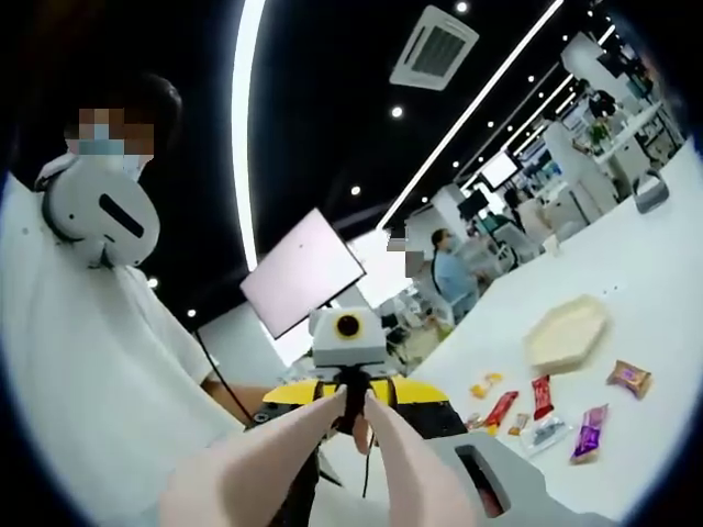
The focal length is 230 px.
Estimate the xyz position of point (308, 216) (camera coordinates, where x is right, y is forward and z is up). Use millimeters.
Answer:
(-205, 960, 236)

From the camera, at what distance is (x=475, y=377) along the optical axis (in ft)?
1.594

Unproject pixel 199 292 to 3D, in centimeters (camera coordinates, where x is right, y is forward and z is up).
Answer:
(-287.0, 355.5, -37.6)

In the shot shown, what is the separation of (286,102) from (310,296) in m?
1.912

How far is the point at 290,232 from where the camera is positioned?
995 mm

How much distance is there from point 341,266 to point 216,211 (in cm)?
239.4

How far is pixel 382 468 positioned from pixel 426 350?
10.283ft

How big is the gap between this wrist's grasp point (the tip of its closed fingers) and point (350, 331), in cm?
10.5

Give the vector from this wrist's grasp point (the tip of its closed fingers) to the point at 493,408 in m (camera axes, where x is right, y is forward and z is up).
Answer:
(0.238, 0.185, -0.193)

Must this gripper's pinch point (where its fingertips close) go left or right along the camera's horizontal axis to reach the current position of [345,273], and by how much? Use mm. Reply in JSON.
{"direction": "left", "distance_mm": 54}

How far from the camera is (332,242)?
940 millimetres

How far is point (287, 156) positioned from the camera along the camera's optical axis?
2.390 meters

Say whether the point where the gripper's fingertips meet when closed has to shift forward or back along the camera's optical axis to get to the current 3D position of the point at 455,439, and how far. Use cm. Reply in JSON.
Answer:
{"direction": "back", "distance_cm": 7.7}

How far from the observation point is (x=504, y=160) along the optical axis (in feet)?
7.402

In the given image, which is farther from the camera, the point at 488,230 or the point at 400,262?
the point at 400,262

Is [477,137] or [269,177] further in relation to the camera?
[477,137]

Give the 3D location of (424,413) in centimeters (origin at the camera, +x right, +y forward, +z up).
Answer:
(2.5, 7.1, -5.2)

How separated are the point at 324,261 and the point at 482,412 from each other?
31.07 inches

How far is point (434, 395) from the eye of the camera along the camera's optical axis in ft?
0.273

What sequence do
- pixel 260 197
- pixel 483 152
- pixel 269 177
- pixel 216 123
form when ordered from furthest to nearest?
1. pixel 483 152
2. pixel 260 197
3. pixel 269 177
4. pixel 216 123

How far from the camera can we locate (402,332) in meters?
2.704

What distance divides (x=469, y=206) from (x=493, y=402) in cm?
396.0

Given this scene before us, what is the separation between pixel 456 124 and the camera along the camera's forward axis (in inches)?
120.62

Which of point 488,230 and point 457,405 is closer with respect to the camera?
point 457,405

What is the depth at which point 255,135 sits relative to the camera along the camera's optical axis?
186.2 centimetres

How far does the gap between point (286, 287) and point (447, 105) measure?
3.603 metres

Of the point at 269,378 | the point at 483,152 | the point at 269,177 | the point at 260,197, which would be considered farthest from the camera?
the point at 483,152
